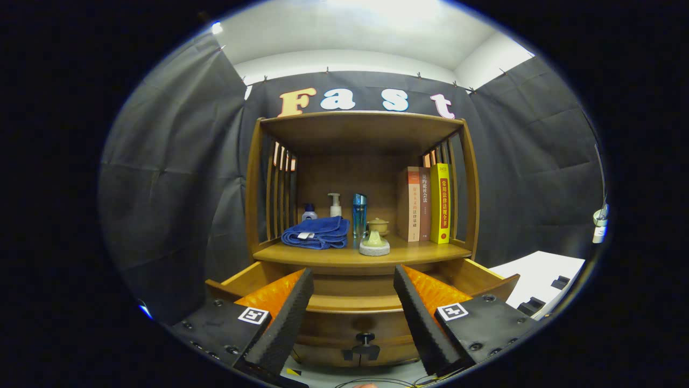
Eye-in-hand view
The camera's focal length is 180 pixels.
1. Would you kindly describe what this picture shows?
A two-jawed gripper faces a wooden cabinet with a shelf holding a blue cloth, bottles and books, with dark curtains hanging behind it.
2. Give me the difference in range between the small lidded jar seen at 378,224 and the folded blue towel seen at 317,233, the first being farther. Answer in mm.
157 millimetres
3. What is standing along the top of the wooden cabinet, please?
Decorative letters
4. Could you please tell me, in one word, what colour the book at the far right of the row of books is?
Yellow
